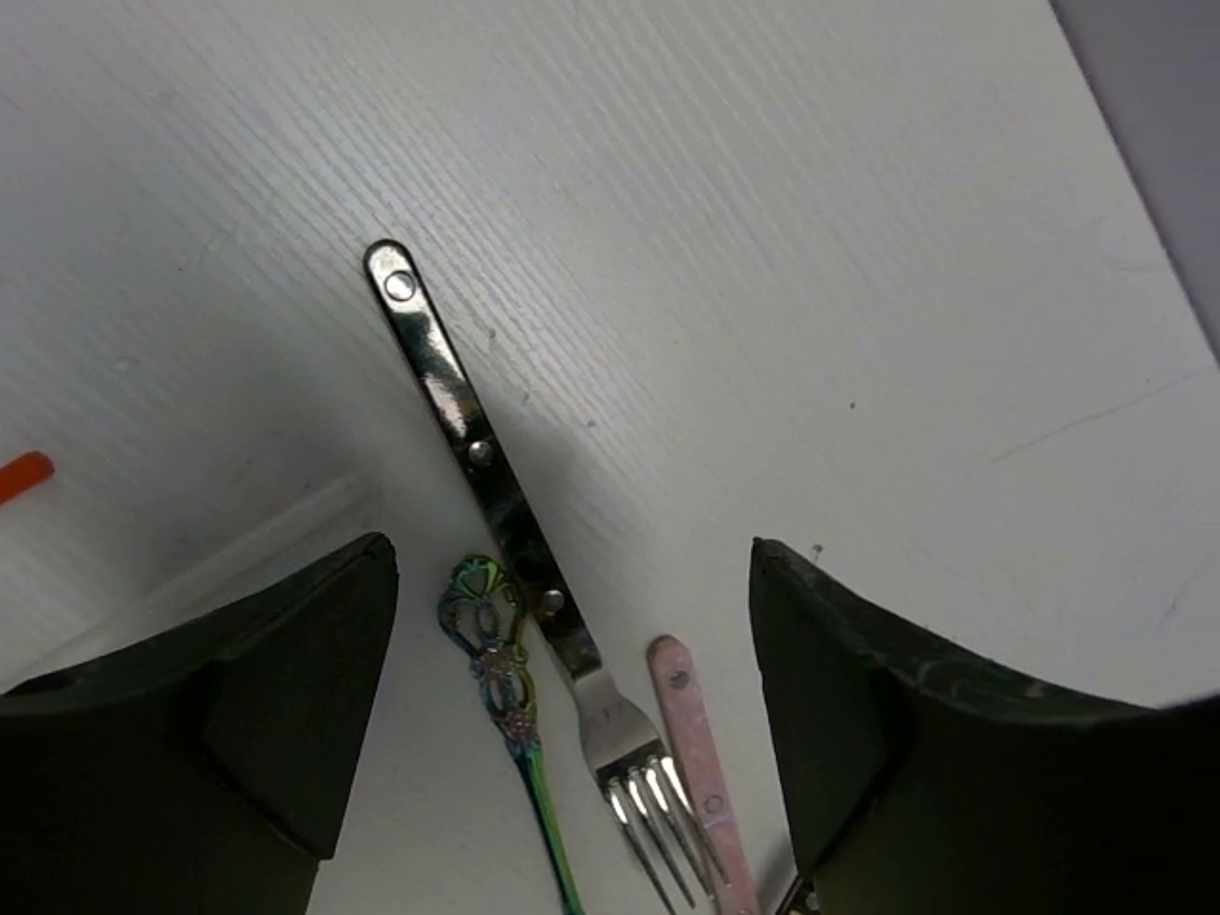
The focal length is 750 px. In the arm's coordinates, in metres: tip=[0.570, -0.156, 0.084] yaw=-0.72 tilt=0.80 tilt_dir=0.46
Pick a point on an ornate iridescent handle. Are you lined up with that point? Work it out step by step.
Ornate iridescent handle: pixel (481, 589)
Where the gripper would land if it went straight down: (504, 497)
Error right in the picture ≈ -0.005 m
Error up in the picture ≈ -0.028 m
Picture right, in the arm's axes = (cos(yaw), sin(yaw)) = (cos(-0.72), sin(-0.72)) = (0.752, -0.659)
Picture up, in the arm's axes = (-sin(yaw), cos(yaw)) = (0.659, 0.752)
Move = error right × picture right + error up × picture up = -0.005 × (0.752, -0.659) + (-0.028) × (0.659, 0.752) = (-0.022, -0.018) m
Target = tip + move = (0.570, -0.156) + (-0.022, -0.018) = (0.548, -0.174) m
Length of the move = √((-0.022)² + (-0.018)²) = 0.028 m
Lined up (within 0.02 m)? 0.028 ≥ 0.02, so no
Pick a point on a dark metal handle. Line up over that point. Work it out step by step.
Dark metal handle: pixel (391, 271)
Where the gripper would land if it went straight down: (504, 497)
Error right in the picture ≈ -0.027 m
Error up in the picture ≈ 0.058 m
Picture right, in the arm's axes = (cos(yaw), sin(yaw)) = (cos(-0.72), sin(-0.72)) = (0.752, -0.659)
Picture up, in the arm's axes = (-sin(yaw), cos(yaw)) = (0.659, 0.752)
Move = error right × picture right + error up × picture up = -0.027 × (0.752, -0.659) + 0.058 × (0.659, 0.752) = (0.018, 0.061) m
Target = tip + move = (0.570, -0.156) + (0.018, 0.061) = (0.588, -0.095) m
Length of the move = √(0.018² + 0.061²) = 0.064 m
Already lined up (within 0.02 m)? 0.064 ≥ 0.02, so no
